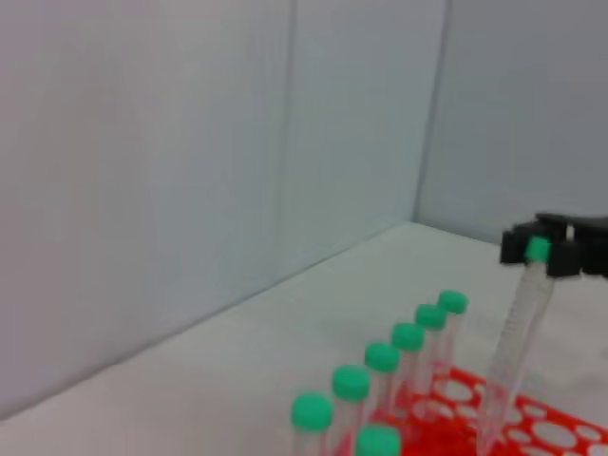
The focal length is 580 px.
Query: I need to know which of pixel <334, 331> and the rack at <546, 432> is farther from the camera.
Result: pixel <334, 331>
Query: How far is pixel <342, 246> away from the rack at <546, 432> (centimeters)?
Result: 41.6
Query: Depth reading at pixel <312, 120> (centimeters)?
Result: 63.6
